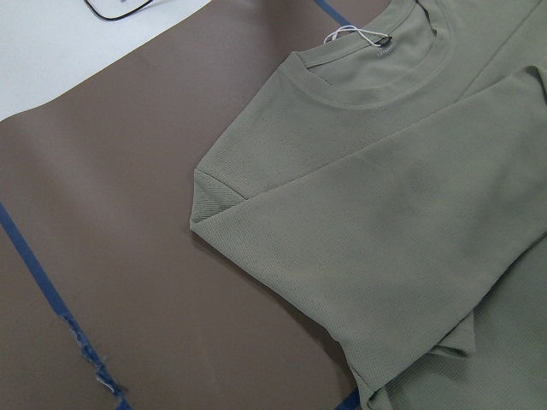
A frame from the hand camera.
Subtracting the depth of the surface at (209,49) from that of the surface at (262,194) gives -6.3 centimetres.
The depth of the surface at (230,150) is 38.2 centimetres.
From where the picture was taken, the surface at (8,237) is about 35.4 centimetres away.
